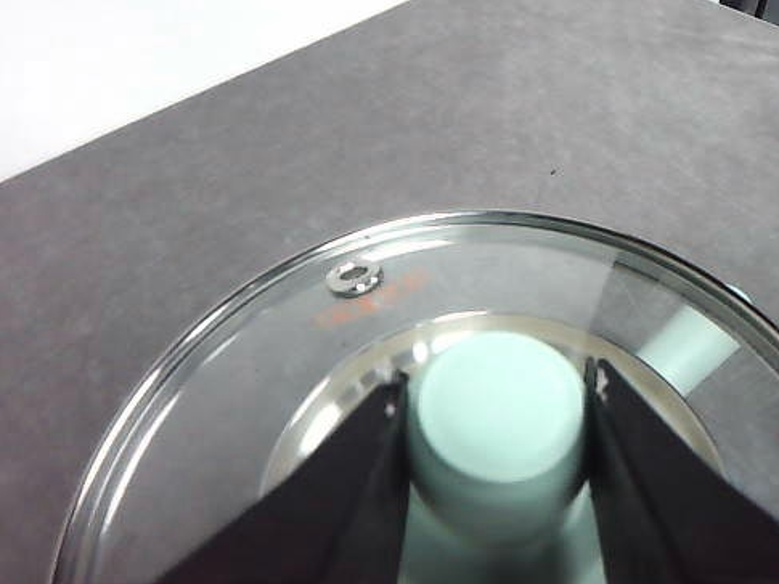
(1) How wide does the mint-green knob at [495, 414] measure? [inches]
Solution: 1.0 in.
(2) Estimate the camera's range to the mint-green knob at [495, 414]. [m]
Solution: 0.104 m.
